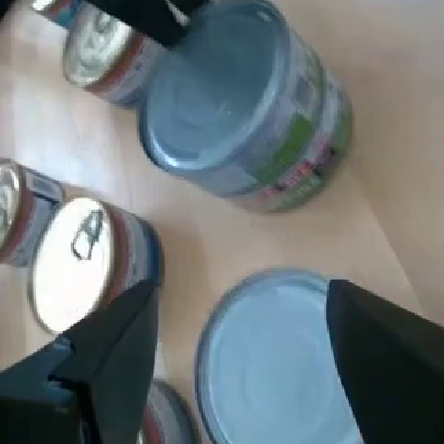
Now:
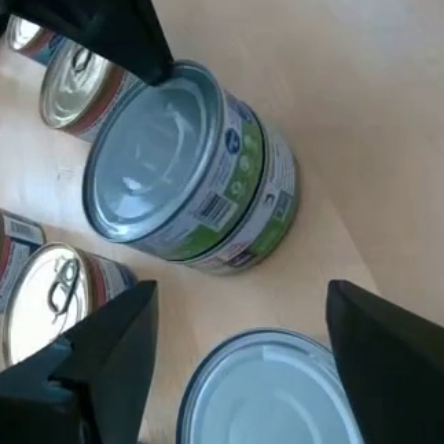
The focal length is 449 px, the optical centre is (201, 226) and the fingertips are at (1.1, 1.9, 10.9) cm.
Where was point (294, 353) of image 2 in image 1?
[316, 291]
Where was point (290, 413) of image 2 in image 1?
[308, 349]
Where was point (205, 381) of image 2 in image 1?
[222, 320]
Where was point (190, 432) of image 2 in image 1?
[208, 368]
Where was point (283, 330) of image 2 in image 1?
[307, 270]
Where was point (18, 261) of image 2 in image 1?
[40, 216]
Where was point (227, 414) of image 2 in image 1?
[244, 352]
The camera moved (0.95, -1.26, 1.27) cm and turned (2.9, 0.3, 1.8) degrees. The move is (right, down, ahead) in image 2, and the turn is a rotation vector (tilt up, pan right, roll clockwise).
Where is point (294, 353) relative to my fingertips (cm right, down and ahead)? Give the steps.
Same point in image 1: (316, 291)
Lens distortion: small
With the camera's turn undone = (316, 291) rotated by (-2.9, -0.3, -1.8) degrees = (317, 311)
Disparity in y = 311 - 353 = -42 px
Pixels from centre = 311 - 226 = 85 px
Depth = (focal length × move down - pixels from centre × move ahead) / disparity = (449 × (-1.26) - 85 × 1.27) / (-42) = (-565.74 - 107.95) / (-42) = -673.69 / (-42) = 16.0 cm
Right of the camera = (x - centre x) × depth / focal length = (294 - 201) × 16.0 / 449 = 3.3 cm
Down from the camera = (y - centre y) × depth / focal length = (353 - 226) × 16.0 / 449 = 4.5 cm
From the fingertips = (right, down, depth) - fingertips = (3.3, 4.5, 16.0) - (1.1, 1.9, 10.9) = (2.2, 2.6, 5.1) cm
If I closed now, would that point be between the fingertips? no
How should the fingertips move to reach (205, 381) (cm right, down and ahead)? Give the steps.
Same point in image 1: (222, 320)
Lens distortion: small
With the camera's turn undone = (222, 320) rotated by (-2.9, -0.3, -1.8) degrees = (223, 343)
Disparity in y = 343 - 381 = -38 px
Pixels from centre = 343 - 226 = 117 px
Depth = (focal length × move down - pixels from centre × move ahead) / disparity = (449 × (-1.26) - 117 × 1.27) / (-38) = (-565.74 - 148.59) / (-38) = -714.33 / (-38) = 18.8 cm
Right of the camera = (x - centre x) × depth / focal length = (205 - 201) × 18.8 / 449 = 0.2 cm
Down from the camera = (y - centre y) × depth / focal length = (381 - 226) × 18.8 / 449 = 6.5 cm
From the fingertips = (right, down, depth) - fingertips = (0.2, 6.5, 18.8) - (1.1, 1.9, 10.9) = (-0.9, 4.6, 7.9) cm
If I closed now, would that point be between the fingertips? no
